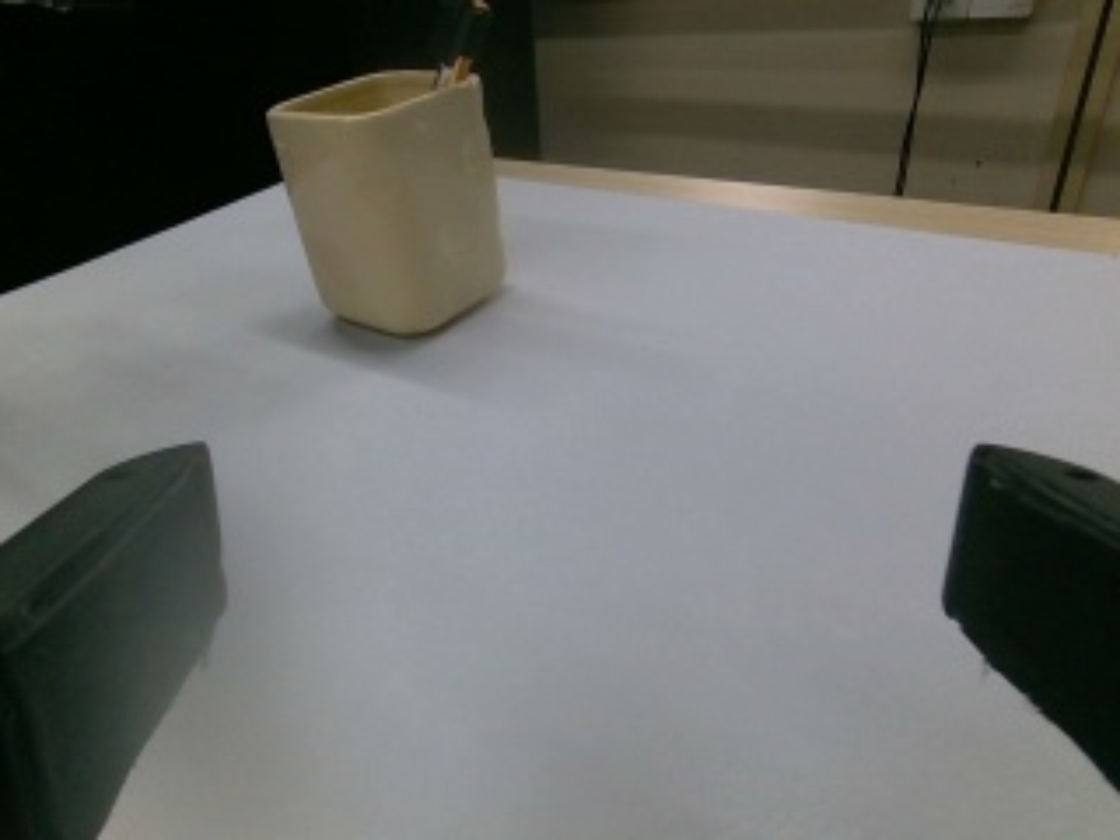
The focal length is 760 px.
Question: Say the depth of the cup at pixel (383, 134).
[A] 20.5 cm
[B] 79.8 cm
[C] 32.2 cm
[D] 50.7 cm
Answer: C

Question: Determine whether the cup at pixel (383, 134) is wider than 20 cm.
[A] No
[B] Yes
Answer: A

